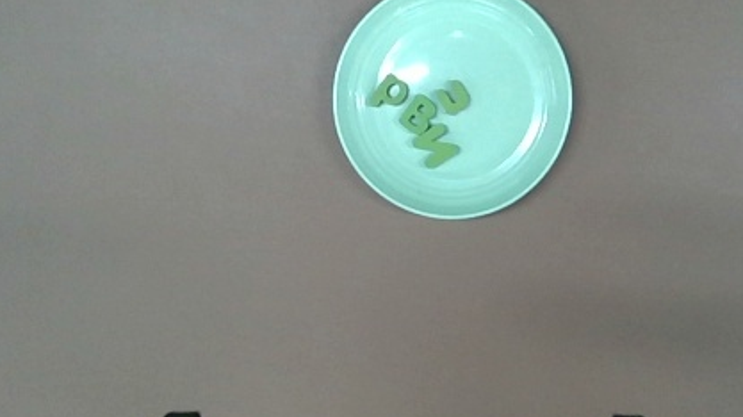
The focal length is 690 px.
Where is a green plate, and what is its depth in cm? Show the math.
Location: (453, 73)
Opposite edges: (334, 98), (571, 98)
Size in pixels = 571 - 334 = 237 px
True size: about 19.9 cm
Depth = focal length * true size / size in pixels = 690 * 19.9 / 237 = 57.9 cm
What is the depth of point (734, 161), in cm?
59.9
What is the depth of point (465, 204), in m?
0.594
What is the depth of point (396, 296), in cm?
62.4
